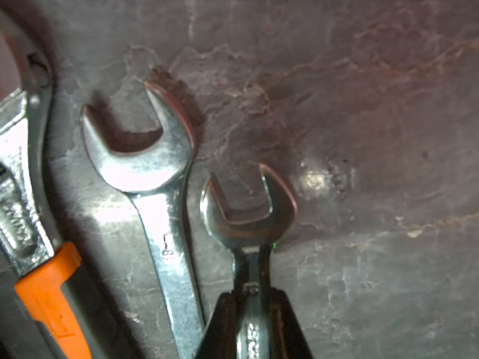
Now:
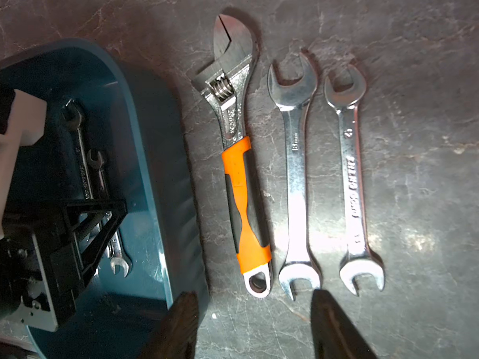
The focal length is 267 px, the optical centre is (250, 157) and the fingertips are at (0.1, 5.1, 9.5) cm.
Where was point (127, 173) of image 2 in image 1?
out of view
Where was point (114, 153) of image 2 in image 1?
out of view
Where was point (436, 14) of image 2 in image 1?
[408, 20]
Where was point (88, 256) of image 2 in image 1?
out of view
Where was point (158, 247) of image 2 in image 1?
out of view
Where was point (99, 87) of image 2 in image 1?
out of view
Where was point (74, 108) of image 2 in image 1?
out of view
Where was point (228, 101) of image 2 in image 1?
out of view
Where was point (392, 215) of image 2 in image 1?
[324, 315]
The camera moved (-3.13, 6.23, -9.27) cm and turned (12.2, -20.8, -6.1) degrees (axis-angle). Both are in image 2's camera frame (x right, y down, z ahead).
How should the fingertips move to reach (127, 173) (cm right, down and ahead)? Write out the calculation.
In image 1: out of view, so can't triangulate
Depth ≈ 25.3 cm
Right of the camera = (x - centre x) × depth / focal length = (127 - 250) × 25.3 / 267 = -11.7 cm
Down from the camera = (y - centre y) × depth / focal length = (173 - 157) × 25.3 / 267 = 1.5 cm
From the fingertips = (right, down, depth) - fingertips = (-11.7, 1.5, 25.3) - (0.1, 5.1, 9.5) = (-11.8, -3.6, 15.8) cm
Is that point where the fingertips would close? no
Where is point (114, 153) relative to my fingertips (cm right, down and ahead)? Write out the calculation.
In image 1: out of view, so can't triangulate
Depth ≈ 25.4 cm
Right of the camera = (x - centre x) × depth / focal length = (114 - 250) × 25.4 / 267 = -12.9 cm
Down from the camera = (y - centre y) × depth / focal length = (153 - 157) × 25.4 / 267 = -0.4 cm
From the fingertips = (right, down, depth) - fingertips = (-12.9, -0.4, 25.4) - (0.1, 5.1, 9.5) = (-13.0, -5.5, 15.9) cm
Is that point where the fingertips would close? no
